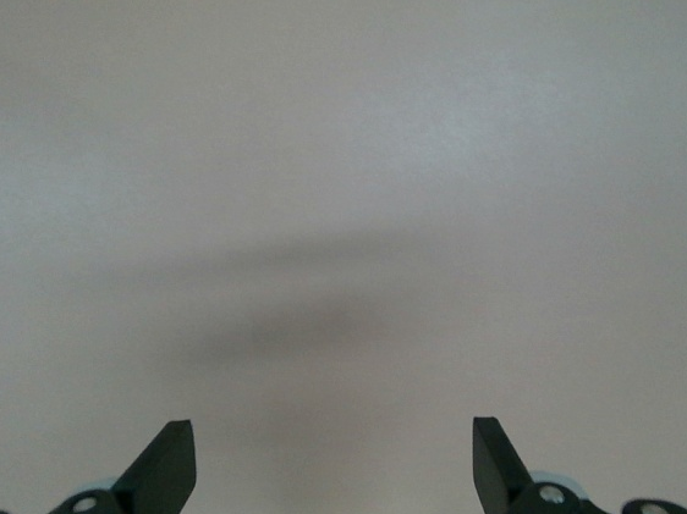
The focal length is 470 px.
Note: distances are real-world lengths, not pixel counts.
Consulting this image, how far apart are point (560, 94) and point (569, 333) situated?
0.913ft

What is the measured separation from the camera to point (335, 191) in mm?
555

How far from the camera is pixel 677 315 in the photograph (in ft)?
1.764

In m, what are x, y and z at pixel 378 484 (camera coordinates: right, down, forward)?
(0.046, 0.296, 0.613)

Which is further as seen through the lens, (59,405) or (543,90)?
(59,405)

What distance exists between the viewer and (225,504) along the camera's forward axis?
0.638 metres

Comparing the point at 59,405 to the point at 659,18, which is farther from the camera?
the point at 59,405

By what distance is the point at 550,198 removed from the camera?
0.531 m

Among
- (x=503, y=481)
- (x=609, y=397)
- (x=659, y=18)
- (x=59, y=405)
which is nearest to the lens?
(x=503, y=481)

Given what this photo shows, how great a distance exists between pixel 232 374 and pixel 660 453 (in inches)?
21.45

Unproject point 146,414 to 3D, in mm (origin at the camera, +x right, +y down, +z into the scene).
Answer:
(-258, 206, 629)

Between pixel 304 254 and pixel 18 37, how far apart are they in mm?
418

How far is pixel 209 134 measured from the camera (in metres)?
0.559

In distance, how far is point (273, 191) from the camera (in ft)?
1.847

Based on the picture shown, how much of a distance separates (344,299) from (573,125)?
0.331 m

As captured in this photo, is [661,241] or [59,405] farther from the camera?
[59,405]

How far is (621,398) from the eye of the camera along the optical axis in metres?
0.561

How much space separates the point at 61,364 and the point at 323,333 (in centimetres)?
34.8

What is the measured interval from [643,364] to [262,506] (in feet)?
1.701

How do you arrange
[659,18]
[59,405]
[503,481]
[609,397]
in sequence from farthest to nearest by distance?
[59,405], [609,397], [659,18], [503,481]

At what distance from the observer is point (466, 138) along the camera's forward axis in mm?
530

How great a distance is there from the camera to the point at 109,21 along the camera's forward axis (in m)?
0.549

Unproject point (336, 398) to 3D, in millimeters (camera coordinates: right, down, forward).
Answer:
(-8, 179, 598)
